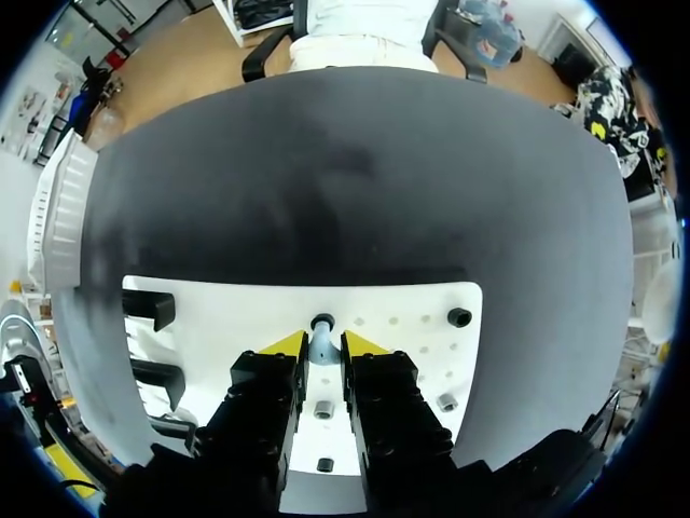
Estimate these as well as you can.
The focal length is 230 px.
Q: Pixel column 250, row 160 is further than the earbud @ column 321, row 330 by how much, in millimeters? Roughly is fine.
A: 52 mm more distance.
Q: Pixel column 475, row 134 is further than pixel column 173, row 403 by how much, in millimeters? Roughly is fine.
A: 38 mm more distance.
Q: Pixel column 256, row 262 is further than pixel column 258, row 372 by how much, in millimeters? Roughly is fine.
A: 75 mm more distance.
Q: So how far away from us is pixel column 498, row 123 in this picture, in millimeters? Roughly is fine.
A: Approximately 134 mm.
